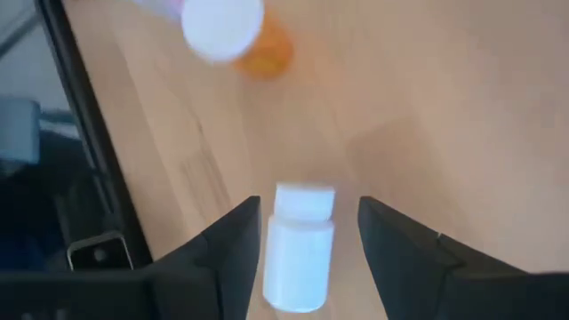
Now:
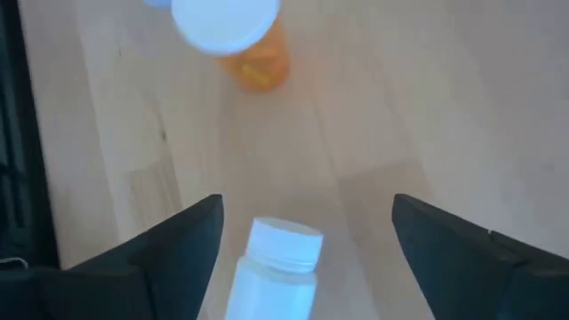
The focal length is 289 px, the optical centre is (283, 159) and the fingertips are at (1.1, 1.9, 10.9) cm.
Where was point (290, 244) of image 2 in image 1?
[307, 200]
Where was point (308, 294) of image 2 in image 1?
[327, 237]
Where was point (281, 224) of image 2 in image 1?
[301, 187]
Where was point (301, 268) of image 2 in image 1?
[319, 217]
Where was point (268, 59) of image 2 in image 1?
[271, 48]
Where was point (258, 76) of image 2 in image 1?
[266, 62]
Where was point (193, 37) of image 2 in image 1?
[203, 49]
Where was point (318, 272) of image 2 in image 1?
[334, 218]
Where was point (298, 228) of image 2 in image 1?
[313, 189]
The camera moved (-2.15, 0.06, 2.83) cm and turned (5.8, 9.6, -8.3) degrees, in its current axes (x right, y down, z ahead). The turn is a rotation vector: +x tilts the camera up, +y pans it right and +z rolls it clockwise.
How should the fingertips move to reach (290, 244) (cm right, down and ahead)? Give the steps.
Same point in image 1: (307, 200)
Lens distortion: small
Without the rotation = (307, 200) rotated by (-5.8, -9.6, 8.3) degrees = (250, 230)
Parallax in x = 250 − 290 = -40 px
Pixels from centre = 250 − 283 = -33 px
Depth = (focal length × move right − pixels from centre × move ahead) ÷ parallax = (289 × (-2.15) − (-33) × 2.83) ÷ (-40) = (-621.35 − (-93.39)) ÷ (-40) = -527.96 ÷ (-40) = 13.2 cm
Right of the camera = (x − centre x) × depth ÷ focal length = (290 − 283) × 13.2 ÷ 289 = 0.3 cm
Down from the camera = (y − centre y) × depth ÷ focal length = (244 − 159) × 13.2 ÷ 289 = 3.9 cm
From the fingertips = (right, down, depth) − fingertips = (0.3, 3.9, 13.2) − (1.1, 1.9, 10.9) = (-0.8, 2.0, 2.3) cm
Is that point where the fingertips would close? no
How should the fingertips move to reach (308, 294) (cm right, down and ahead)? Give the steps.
Same point in image 1: (327, 237)
Lens distortion: small
Without the rotation = (327, 237) rotated by (-5.8, -9.6, 8.3) degrees = (265, 271)
Parallax in x = 265 − 308 = -43 px
Pixels from centre = 265 − 283 = -18 px
Depth = (focal length × move right − pixels from centre × move ahead) ÷ parallax = (289 × (-2.15) − (-18) × 2.83) ÷ (-43) = (-621.35 − (-50.94)) ÷ (-43) = -570.41 ÷ (-43) = 13.3 cm
Right of the camera = (x − centre x) × depth ÷ focal length = (308 − 283) × 13.3 ÷ 289 = 1.2 cm
Down from the camera = (y − centre y) × depth ÷ focal length = (294 − 159) × 13.3 ÷ 289 = 6.2 cm
From the fingertips = (right, down, depth) − fingertips = (1.2, 6.2, 13.3) − (1.1, 1.9, 10.9) = (0.1, 4.3, 2.4) cm
Is that point where the fingertips would close? no
